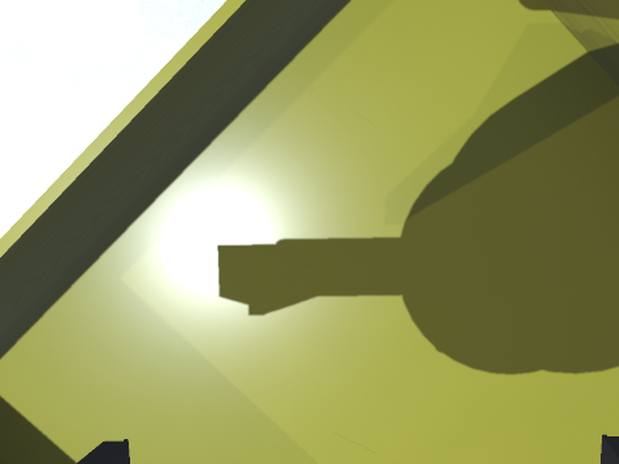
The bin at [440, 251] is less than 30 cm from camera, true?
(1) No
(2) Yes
2
